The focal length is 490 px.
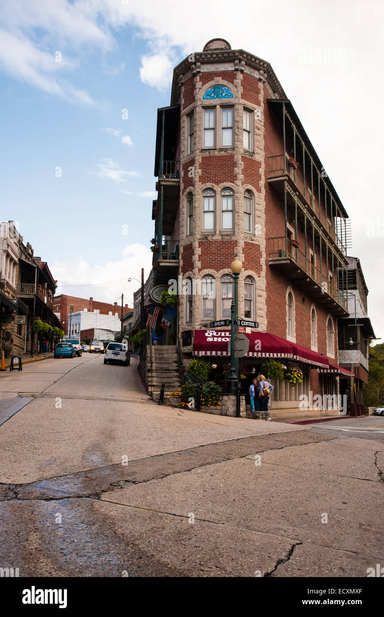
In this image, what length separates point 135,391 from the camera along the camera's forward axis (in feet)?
64.8

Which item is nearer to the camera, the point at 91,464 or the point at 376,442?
the point at 91,464

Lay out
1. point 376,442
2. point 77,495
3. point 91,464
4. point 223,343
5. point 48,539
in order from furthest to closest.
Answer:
point 223,343
point 376,442
point 91,464
point 77,495
point 48,539

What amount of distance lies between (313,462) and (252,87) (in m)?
19.2

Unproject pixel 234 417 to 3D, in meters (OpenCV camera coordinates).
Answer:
(1.29, 3.31, 14.91)

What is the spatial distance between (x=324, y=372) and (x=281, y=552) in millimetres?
27589

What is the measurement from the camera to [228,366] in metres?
19.6

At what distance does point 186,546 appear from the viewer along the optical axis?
4246 mm

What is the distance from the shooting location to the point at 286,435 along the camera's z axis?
36.4ft

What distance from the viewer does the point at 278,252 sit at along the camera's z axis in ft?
73.7

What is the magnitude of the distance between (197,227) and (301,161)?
1102cm

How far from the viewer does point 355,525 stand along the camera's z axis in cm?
516

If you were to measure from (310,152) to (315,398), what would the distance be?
46.8ft

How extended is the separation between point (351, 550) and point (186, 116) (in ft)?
71.4

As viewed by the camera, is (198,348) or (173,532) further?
(198,348)

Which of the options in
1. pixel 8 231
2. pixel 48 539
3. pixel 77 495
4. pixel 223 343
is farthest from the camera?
pixel 8 231

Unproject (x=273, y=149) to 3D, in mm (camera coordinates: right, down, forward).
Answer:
(3999, -7813, 24219)

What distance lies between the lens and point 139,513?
5.03 meters

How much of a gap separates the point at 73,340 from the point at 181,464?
53789 mm

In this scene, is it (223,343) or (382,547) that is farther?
(223,343)

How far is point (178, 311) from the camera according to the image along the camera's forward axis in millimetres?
21891

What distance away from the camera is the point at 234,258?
2053 cm

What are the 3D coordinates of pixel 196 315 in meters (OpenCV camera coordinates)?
(0.18, 0.31, 20.70)
